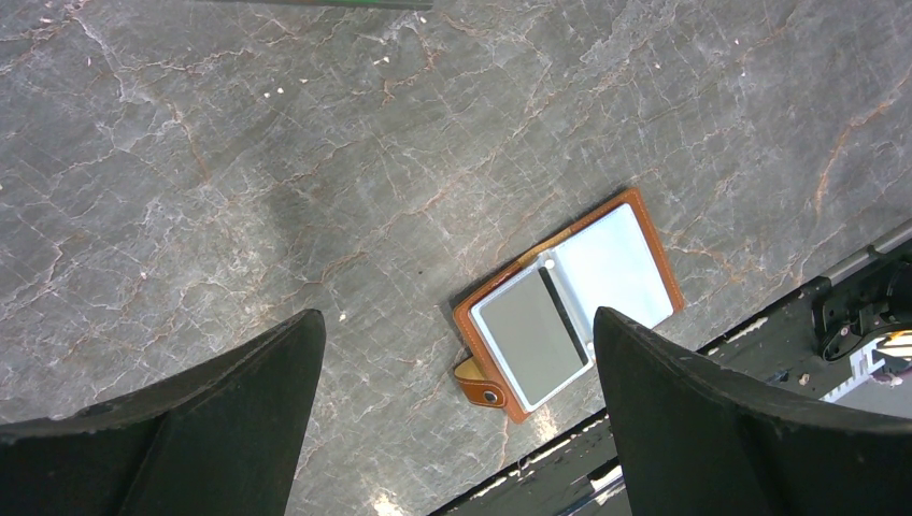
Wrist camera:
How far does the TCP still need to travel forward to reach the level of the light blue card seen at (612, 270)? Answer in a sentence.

Only counting the approach direction, the light blue card seen at (612, 270) is forward of the fingertip plane by 119 millimeters.

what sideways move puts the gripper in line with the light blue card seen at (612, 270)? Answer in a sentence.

The arm's lateral step to align the jaws with the light blue card seen at (612, 270) is 107 millimeters right.

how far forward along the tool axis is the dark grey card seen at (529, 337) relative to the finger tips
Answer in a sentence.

Measured along the approach axis, the fingertips are short of the dark grey card seen at (529, 337) by 77 millimeters.

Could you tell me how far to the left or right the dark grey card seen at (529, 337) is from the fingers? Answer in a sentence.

To line the gripper up with the dark grey card seen at (529, 337), it needs to move 47 millimeters right.

